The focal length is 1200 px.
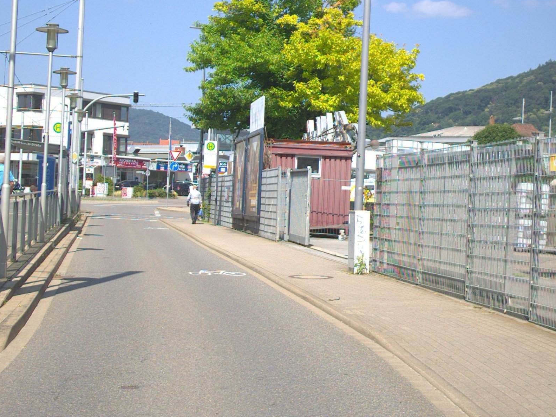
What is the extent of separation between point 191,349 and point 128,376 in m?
1.57

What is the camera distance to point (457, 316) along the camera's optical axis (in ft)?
46.6

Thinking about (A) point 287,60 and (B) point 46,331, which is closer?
(B) point 46,331

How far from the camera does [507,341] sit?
11.9 m

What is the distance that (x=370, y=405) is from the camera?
852cm

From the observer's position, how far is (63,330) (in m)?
12.2

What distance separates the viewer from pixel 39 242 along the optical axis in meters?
22.4

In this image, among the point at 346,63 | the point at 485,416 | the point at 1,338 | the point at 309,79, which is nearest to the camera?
the point at 485,416

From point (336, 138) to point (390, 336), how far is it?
109 feet

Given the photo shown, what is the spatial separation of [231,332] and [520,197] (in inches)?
182

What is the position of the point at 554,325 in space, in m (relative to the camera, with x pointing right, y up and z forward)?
(3.00, -1.26, 13.08)

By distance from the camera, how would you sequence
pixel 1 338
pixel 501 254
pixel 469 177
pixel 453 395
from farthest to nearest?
pixel 469 177 → pixel 501 254 → pixel 1 338 → pixel 453 395

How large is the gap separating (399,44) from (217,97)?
8.29 meters

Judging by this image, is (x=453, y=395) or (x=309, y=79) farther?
(x=309, y=79)

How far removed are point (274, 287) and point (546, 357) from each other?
26.0 ft

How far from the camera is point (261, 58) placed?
51.4 m

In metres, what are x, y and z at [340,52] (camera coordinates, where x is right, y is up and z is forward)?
(2.67, 6.66, 51.65)

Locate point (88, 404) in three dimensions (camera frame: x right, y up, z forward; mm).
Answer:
(-1314, -1348, 8339)

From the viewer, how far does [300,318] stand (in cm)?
1417

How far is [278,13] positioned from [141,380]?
150ft

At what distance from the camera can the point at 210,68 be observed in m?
56.0

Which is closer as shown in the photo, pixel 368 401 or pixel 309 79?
pixel 368 401

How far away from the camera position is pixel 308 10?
55349 mm
